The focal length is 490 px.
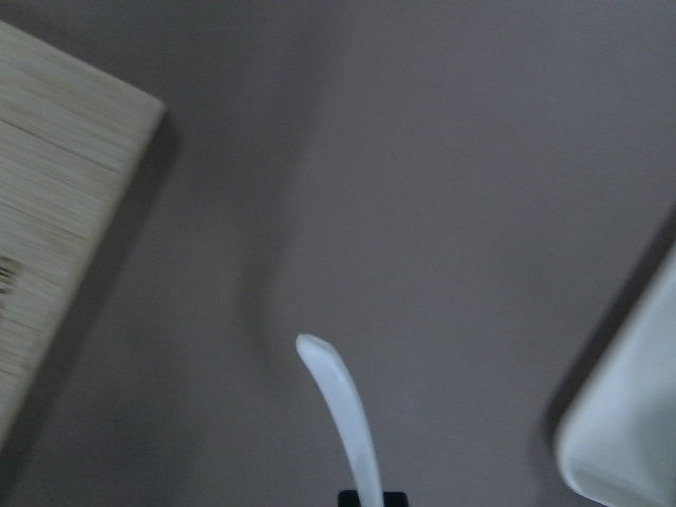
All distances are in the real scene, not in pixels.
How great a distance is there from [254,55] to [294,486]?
0.209 m

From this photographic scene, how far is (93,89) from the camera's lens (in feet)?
0.652

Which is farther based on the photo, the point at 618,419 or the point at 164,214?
the point at 618,419

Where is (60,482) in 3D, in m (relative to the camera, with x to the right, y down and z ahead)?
(-0.133, 0.108, 0.235)

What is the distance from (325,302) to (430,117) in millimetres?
100

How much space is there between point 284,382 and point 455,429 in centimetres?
9.4

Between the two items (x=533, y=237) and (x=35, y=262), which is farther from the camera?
(x=533, y=237)

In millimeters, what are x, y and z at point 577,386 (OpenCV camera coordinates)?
(127, 69, 262)

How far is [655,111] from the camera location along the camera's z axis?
0.796ft

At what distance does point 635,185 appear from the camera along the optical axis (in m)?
0.248

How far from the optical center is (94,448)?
234mm

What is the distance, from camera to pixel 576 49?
0.232m

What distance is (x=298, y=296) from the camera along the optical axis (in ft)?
0.771

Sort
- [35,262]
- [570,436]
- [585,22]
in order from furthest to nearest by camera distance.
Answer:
[570,436] > [585,22] > [35,262]

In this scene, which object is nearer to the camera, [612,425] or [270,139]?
[270,139]

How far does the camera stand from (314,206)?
229mm

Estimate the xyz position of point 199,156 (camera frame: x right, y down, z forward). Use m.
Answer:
(-0.062, -0.044, 0.219)

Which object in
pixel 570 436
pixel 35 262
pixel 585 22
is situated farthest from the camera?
pixel 570 436

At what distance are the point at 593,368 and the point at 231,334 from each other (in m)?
0.190

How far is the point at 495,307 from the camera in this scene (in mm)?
249

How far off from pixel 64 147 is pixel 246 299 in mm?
100

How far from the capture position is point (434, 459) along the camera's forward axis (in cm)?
25.9

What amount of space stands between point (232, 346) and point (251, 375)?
0.017m
